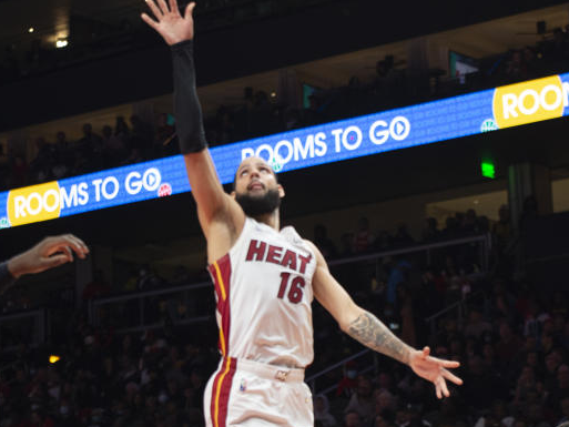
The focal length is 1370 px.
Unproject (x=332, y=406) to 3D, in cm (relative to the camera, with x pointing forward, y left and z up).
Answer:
(1999, -70, -283)

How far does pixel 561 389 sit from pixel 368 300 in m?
5.95

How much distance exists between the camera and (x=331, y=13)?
2566cm

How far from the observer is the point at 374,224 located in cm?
2951

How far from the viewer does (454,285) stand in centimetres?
2150

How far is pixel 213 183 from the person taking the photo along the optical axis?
592 centimetres

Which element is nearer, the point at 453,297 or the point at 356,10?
the point at 453,297

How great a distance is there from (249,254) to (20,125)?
23.8m

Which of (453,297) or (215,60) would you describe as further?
(215,60)

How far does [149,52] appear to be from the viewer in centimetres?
2768

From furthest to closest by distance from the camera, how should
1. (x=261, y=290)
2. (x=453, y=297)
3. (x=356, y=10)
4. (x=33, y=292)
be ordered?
1. (x=33, y=292)
2. (x=356, y=10)
3. (x=453, y=297)
4. (x=261, y=290)

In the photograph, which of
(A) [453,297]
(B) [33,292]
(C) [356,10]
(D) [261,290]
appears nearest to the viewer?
(D) [261,290]

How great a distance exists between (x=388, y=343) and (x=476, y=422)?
11045 millimetres

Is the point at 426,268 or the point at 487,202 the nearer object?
the point at 426,268

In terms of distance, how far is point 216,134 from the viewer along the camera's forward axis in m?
24.7

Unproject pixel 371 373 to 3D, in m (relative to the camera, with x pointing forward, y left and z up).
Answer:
(21.06, -1.34, -2.47)

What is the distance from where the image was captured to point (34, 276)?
32907 millimetres

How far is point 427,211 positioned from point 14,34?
11.5 m

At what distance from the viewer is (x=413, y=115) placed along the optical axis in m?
22.2

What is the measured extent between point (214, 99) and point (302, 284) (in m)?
23.9

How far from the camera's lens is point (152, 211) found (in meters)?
26.0

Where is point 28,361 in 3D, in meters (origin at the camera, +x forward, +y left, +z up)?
(26.70, 4.96, -2.86)

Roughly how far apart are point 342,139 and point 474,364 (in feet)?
18.7
